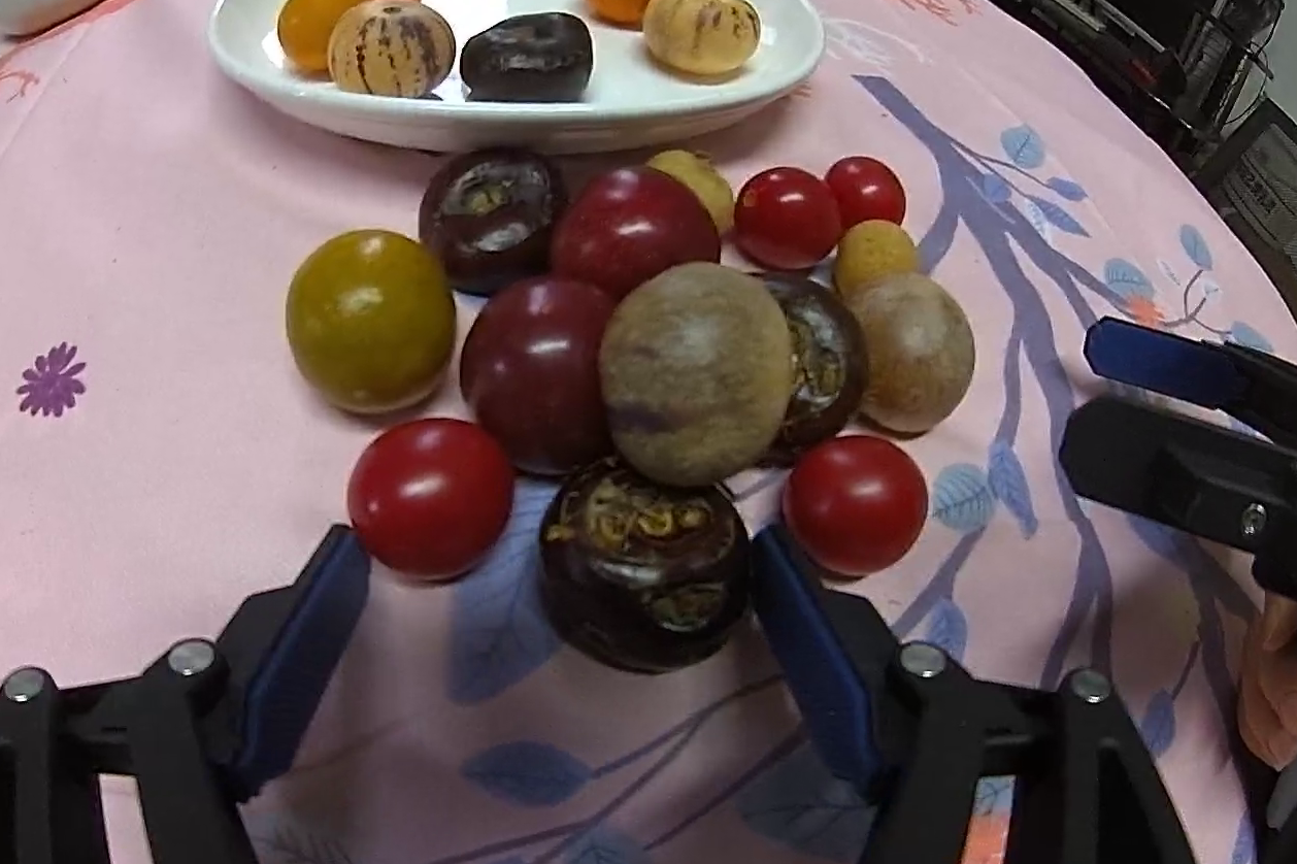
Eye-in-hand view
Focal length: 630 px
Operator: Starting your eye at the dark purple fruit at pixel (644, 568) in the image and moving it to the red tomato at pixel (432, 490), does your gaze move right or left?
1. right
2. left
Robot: 2
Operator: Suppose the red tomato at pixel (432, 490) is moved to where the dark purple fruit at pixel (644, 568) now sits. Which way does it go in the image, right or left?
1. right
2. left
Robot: 1
